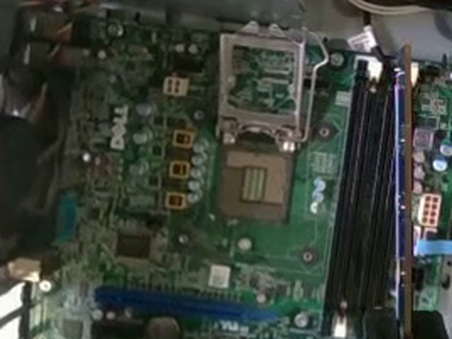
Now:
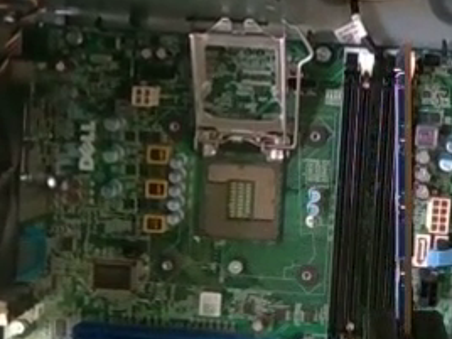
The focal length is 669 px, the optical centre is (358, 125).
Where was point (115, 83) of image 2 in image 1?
[149, 73]
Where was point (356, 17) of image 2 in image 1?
[368, 28]
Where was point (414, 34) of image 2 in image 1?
[418, 46]
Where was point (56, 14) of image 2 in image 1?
[100, 7]
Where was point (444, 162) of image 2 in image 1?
[437, 163]
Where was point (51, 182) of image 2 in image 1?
[86, 157]
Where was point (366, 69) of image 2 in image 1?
[374, 76]
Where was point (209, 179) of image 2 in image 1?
[227, 164]
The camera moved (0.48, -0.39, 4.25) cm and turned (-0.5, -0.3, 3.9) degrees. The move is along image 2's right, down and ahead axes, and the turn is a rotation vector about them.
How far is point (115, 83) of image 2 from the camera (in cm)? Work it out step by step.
In image 1: (149, 73)
Lens distortion: small
Without the rotation = (149, 73) rotated by (0.5, 0.3, -3.9) degrees = (149, 81)
Parallax in x = 149 − 115 = 34 px
Pixels from centre = 149 − 358 = -209 px
Depth = (focal length × move right − pixels from centre × move ahead) ÷ parallax = (669 × 0.48 − (-209) × 4.25) ÷ 34 = (321.12 − (-888.25)) ÷ 34 = 1209.37 ÷ 34 = 35.6 cm
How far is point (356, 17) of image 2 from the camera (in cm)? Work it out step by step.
In image 1: (368, 28)
Lens distortion: small
Without the rotation = (368, 28) rotated by (0.5, 0.3, -3.9) degrees = (365, 21)
Parallax in x = 365 − 356 = 9 px, too small to triangulate
Depth ≈ 34.9 cm
